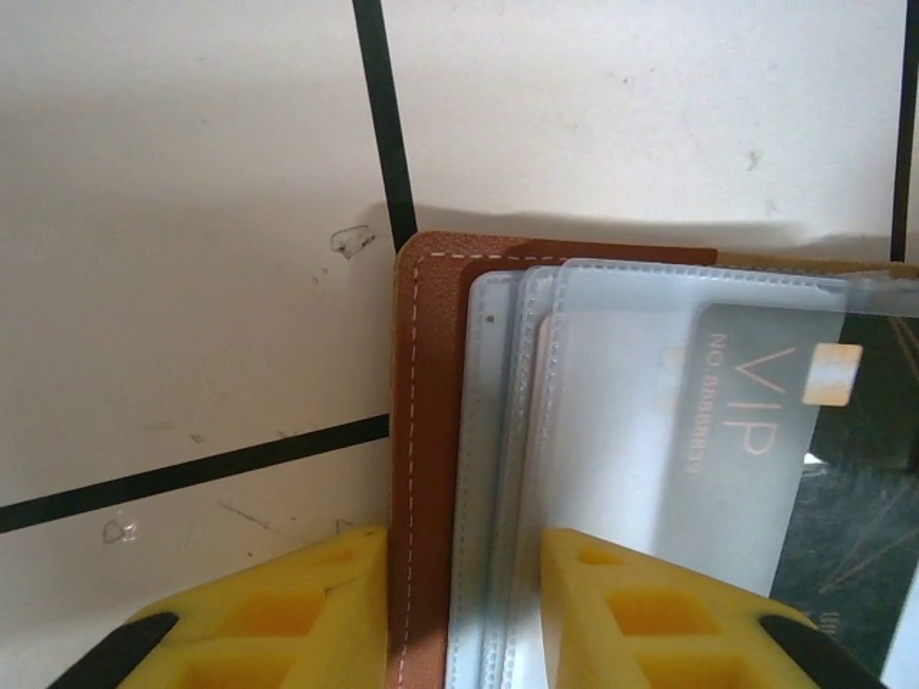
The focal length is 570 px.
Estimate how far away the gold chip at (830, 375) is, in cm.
9.8
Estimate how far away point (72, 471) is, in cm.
8.1
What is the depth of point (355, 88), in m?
0.08
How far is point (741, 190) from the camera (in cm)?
10.1
